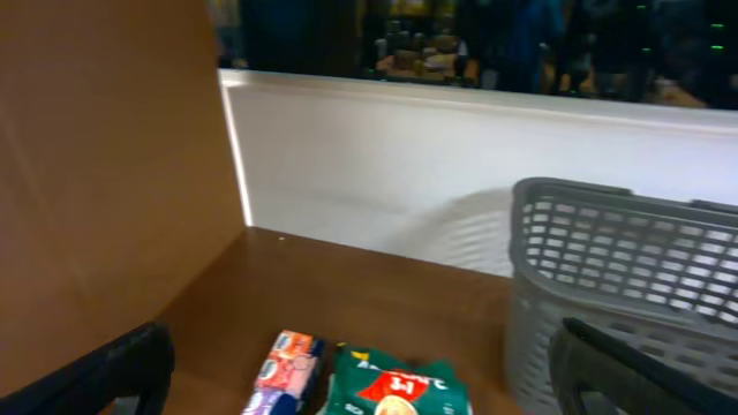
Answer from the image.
gripper lateral delta to the green packet at <377, 387> (inches; positive means right): 0.4
viewer distance to the green packet at <377, 387> (inches): 19.3
